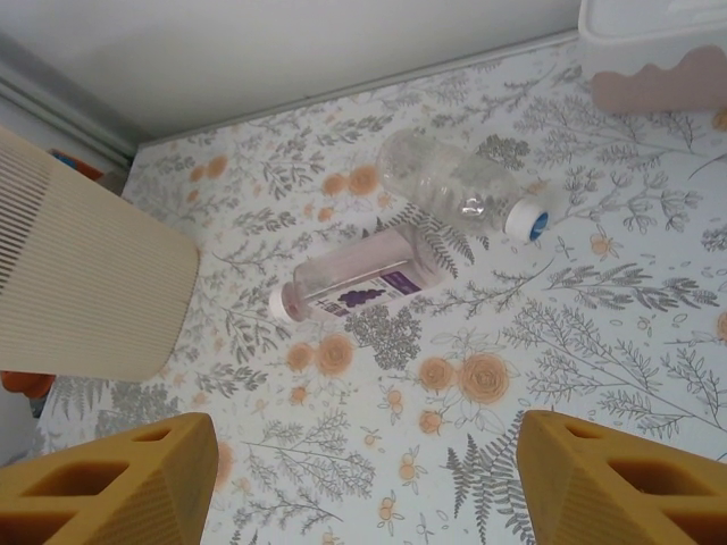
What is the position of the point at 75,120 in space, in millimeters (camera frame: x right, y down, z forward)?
(-492, -256, 754)

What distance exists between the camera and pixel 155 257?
522 millimetres

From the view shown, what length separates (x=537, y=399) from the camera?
336 mm

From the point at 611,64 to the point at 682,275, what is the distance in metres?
0.164

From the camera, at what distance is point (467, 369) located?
36.9 centimetres

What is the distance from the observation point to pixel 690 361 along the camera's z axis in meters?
0.298

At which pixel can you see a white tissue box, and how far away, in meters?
(653, 44), 0.305 meters

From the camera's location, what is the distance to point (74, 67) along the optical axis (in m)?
0.701

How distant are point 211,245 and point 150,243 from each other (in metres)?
0.084

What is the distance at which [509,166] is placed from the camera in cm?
41.6

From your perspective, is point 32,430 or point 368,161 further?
point 32,430

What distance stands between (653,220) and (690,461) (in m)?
0.327

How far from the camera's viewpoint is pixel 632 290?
330mm

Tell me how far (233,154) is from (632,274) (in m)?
0.520

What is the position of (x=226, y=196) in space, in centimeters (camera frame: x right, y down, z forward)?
(-18.8, -10.2, 61.0)

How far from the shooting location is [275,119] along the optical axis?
0.618 metres

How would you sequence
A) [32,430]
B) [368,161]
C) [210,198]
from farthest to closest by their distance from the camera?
[32,430] → [210,198] → [368,161]

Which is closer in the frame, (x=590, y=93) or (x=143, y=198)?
(x=590, y=93)
